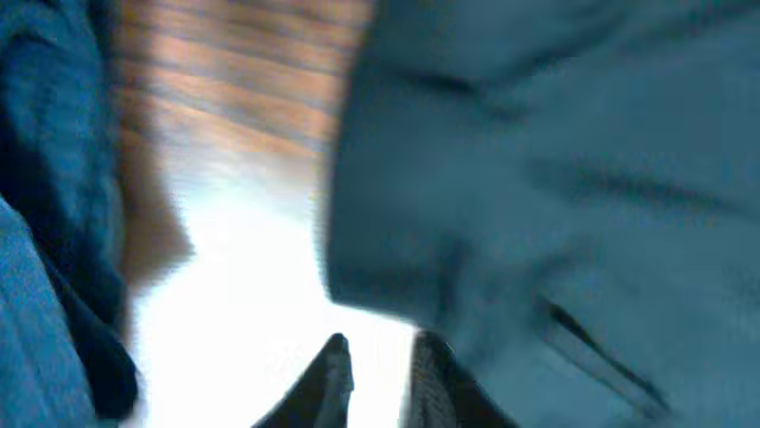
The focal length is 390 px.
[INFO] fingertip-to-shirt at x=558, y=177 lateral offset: Right: 10.0 cm.
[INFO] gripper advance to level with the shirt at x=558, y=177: 13.4 cm.
